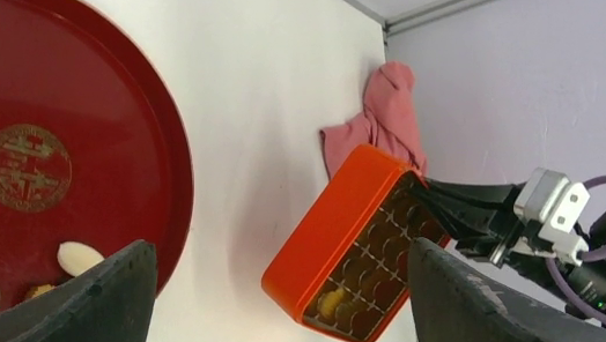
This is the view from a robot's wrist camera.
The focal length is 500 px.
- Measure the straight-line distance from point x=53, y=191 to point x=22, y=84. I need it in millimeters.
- roughly 89 millimeters
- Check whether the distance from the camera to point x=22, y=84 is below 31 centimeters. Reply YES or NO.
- NO
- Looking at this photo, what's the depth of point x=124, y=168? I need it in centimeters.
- Around 46 centimeters.
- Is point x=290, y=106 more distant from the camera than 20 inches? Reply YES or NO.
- YES
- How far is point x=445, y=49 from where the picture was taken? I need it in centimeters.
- 99 centimeters, roughly.
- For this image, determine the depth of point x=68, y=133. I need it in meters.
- About 0.42 meters from the camera.
